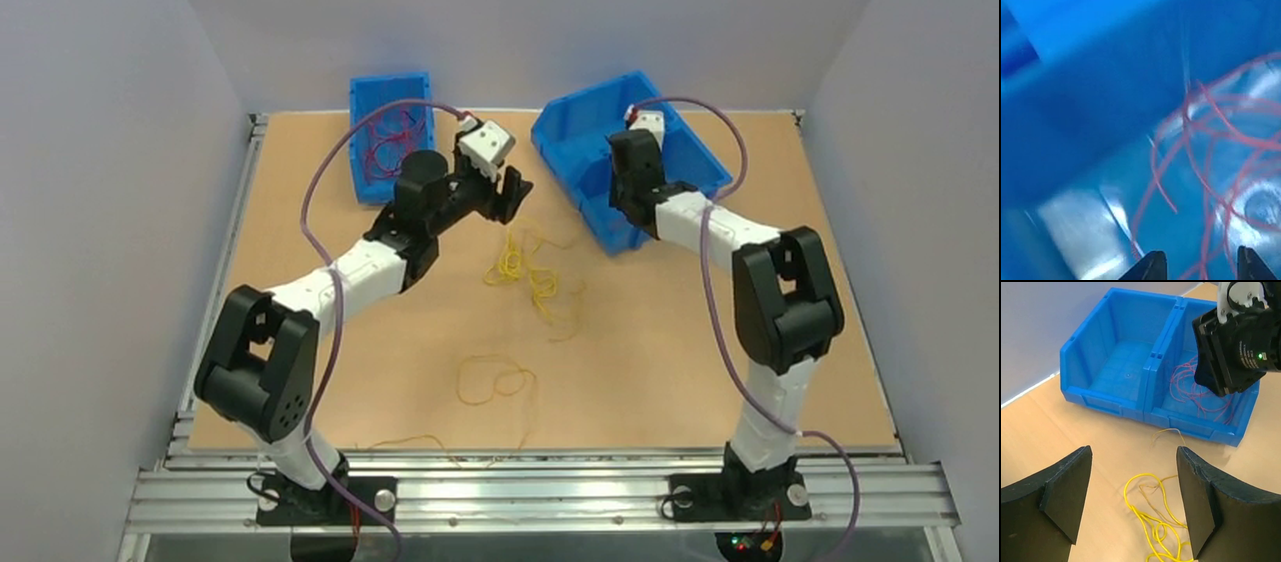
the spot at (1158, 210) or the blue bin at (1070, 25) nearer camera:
The blue bin at (1070, 25)
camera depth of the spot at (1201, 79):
8.5 in
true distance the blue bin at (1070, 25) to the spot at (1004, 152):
2.0 in
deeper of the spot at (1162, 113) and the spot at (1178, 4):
The spot at (1162, 113)
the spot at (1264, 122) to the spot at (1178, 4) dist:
4.1 in
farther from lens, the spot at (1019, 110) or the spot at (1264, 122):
The spot at (1264, 122)
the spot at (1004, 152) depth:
6.3 in
